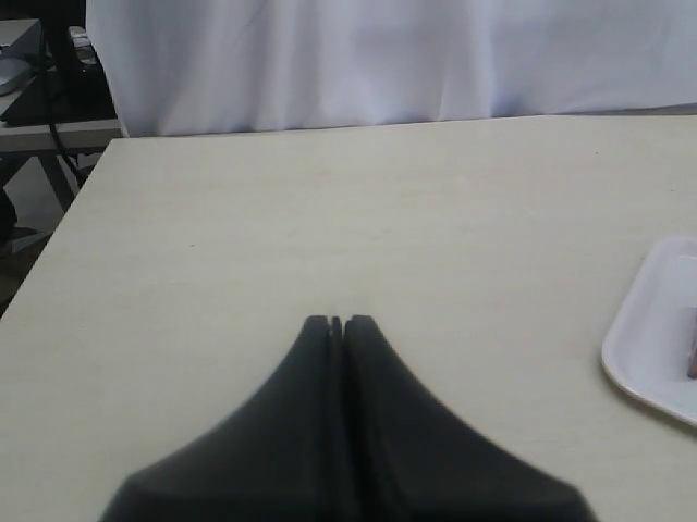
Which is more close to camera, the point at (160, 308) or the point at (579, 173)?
the point at (160, 308)
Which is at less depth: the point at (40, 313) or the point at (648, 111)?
the point at (40, 313)
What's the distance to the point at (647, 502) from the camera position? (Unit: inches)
roughly 10.8in
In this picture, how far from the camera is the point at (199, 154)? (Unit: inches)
roughly 25.1in
